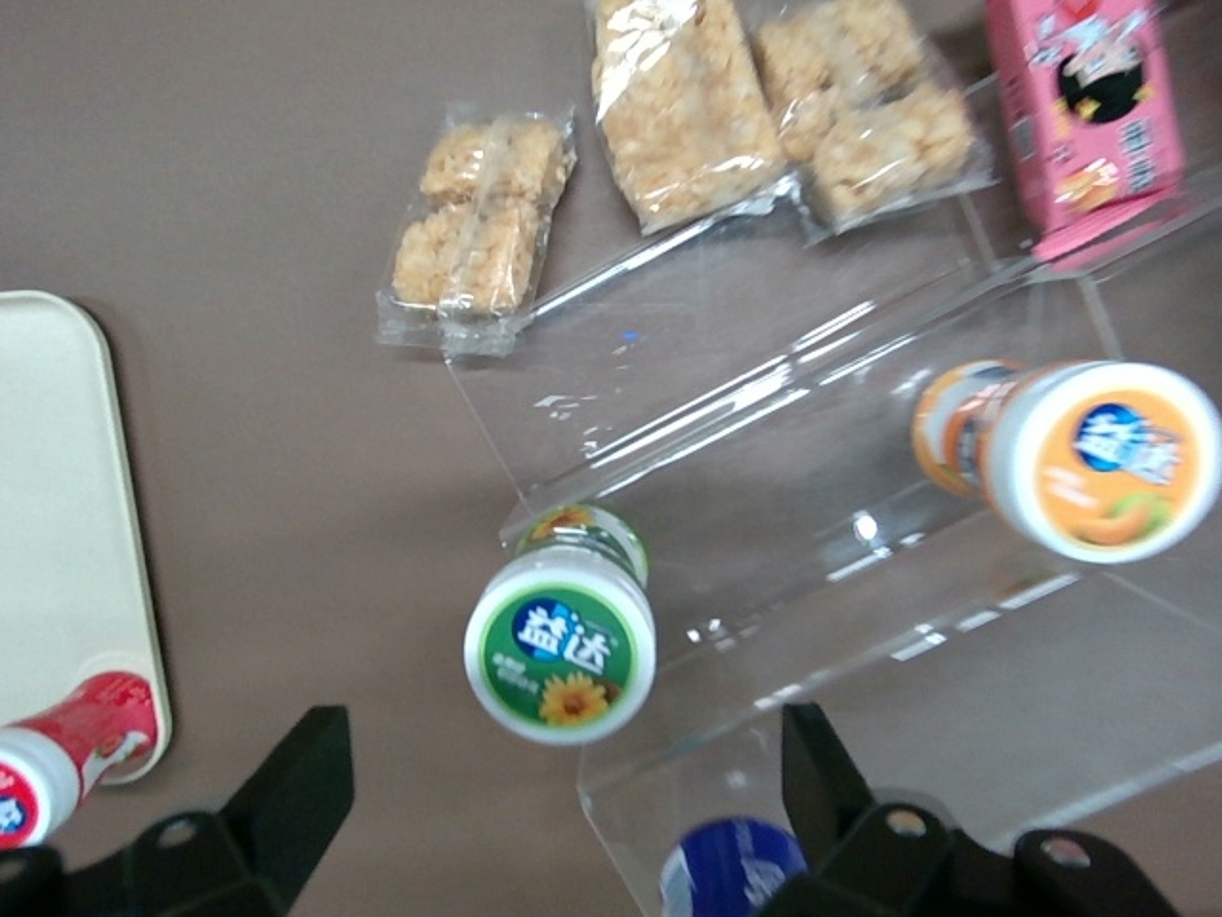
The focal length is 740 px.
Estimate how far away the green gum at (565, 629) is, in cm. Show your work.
True size ≈ 5.4 cm
Opposite edges: (464, 643), (651, 618)
Size in pixels = √((651 − 464)² + (643 − 618)²) = 189 px
Depth = focal length × true size / size in pixels = 740 × 5.4 / 189 = 21.1 cm
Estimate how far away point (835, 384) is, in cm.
36.2
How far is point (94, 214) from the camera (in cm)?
37.0
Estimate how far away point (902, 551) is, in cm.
37.3
